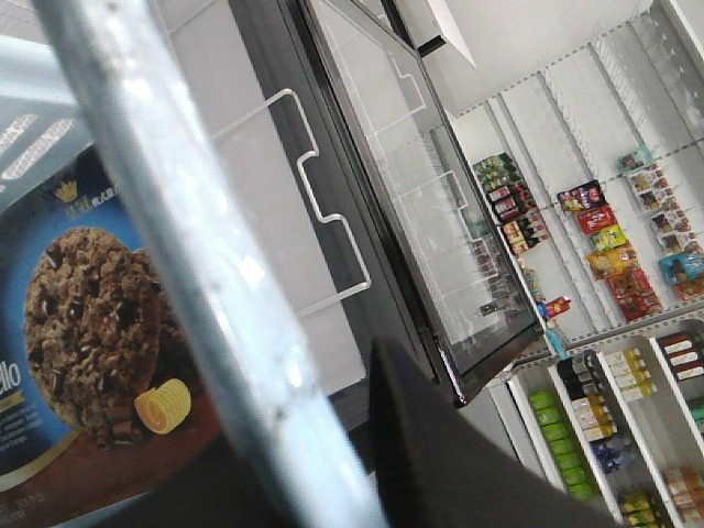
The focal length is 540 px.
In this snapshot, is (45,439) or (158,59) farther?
(45,439)

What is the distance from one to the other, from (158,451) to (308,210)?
0.60 metres

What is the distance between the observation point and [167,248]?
0.07m

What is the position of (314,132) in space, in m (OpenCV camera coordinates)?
(-0.037, -0.165, 0.837)

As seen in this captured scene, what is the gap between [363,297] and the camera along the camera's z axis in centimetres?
76.4

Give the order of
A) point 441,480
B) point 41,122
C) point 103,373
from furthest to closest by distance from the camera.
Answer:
point 41,122 → point 103,373 → point 441,480

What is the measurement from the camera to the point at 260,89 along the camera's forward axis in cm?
85.9

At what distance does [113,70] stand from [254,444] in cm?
4.7

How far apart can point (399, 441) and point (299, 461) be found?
0.02 meters

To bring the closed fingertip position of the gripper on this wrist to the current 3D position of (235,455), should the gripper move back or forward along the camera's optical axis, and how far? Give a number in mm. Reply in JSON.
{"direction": "back", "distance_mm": 51}

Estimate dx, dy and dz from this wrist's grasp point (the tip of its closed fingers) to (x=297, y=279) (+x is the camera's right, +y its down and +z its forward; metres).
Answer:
(-0.059, 0.029, 0.664)

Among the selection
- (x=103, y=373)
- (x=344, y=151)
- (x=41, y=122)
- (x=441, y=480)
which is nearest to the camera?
(x=441, y=480)

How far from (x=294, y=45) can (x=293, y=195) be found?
25.8 centimetres

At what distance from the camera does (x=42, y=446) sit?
0.769 feet

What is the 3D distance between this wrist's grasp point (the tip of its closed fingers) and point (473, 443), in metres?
0.05

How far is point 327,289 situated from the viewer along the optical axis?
2.544ft

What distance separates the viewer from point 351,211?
804 millimetres

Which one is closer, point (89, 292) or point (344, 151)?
point (89, 292)

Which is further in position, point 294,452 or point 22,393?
point 22,393

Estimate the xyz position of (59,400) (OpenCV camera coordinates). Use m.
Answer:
(-0.114, 0.067, 0.226)

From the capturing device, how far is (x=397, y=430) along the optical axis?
78mm

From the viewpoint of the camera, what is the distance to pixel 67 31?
0.06 meters

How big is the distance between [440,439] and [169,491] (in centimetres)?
3.5

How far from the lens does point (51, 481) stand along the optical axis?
0.768 ft

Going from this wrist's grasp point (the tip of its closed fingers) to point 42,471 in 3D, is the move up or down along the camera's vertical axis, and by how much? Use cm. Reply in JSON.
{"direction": "down", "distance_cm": 7.0}

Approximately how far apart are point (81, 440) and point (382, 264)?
59.2cm

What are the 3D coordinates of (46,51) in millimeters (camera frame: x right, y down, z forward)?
(-125, -81, 236)
